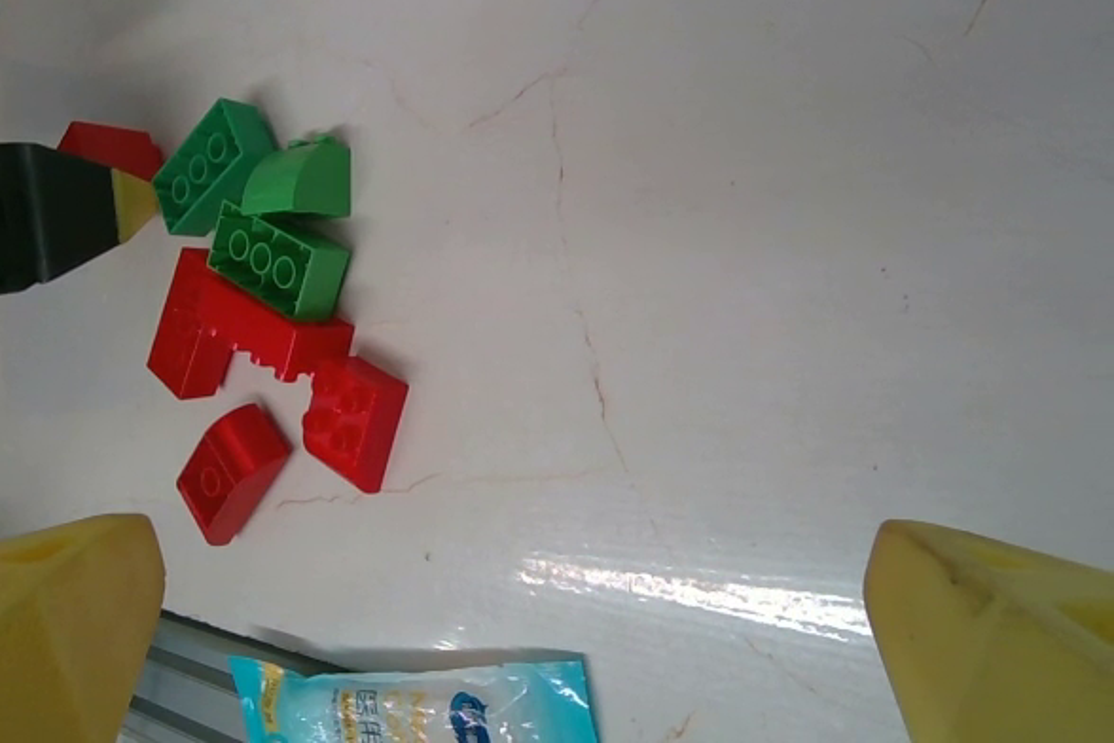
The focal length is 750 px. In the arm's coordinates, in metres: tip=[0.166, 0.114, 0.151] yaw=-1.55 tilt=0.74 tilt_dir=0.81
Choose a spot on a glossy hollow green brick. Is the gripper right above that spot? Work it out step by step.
Glossy hollow green brick: pixel (211, 169)
Spot straight below the gripper: (784, 419)
Error right in the image: about -0.240 m
Error up in the image: about 0.094 m
Image right, in the arm's axes = (cos(yaw), sin(yaw)) = (cos(-1.55), sin(-1.55)) = (0.021, -1.000)
Image up, in the arm's axes = (-sin(yaw), cos(yaw)) = (1.000, 0.021)
Move = error right * image right + error up * image up = -0.240 * (0.021, -1.000) + 0.094 * (1.000, 0.021) = (0.089, 0.242) m
Goal = tip + move = (0.166, 0.114) + (0.089, 0.242) = (0.255, 0.356) m
Length of the move = sqrt(0.089^2 + 0.242^2) = 0.258 m
Lined up (within 0.02 m)? 0.258 >= 0.02, so no
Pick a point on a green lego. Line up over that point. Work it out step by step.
Green lego: pixel (304, 179)
Spot straight below the gripper: (784, 419)
Error right in the image: about -0.174 m
Error up in the image: about 0.083 m
Image right, in the arm's axes = (cos(yaw), sin(yaw)) = (cos(-1.55), sin(-1.55)) = (0.021, -1.000)
Image up, in the arm's axes = (-sin(yaw), cos(yaw)) = (1.000, 0.021)
Move = error right * image right + error up * image up = -0.174 * (0.021, -1.000) + 0.083 * (1.000, 0.021) = (0.079, 0.176) m
Goal = tip + move = (0.166, 0.114) + (0.079, 0.176) = (0.245, 0.290) m
Length of the move = sqrt(0.079^2 + 0.176^2) = 0.193 m
Lined up before the move (within 0.02 m)? 0.193 >= 0.02, so no
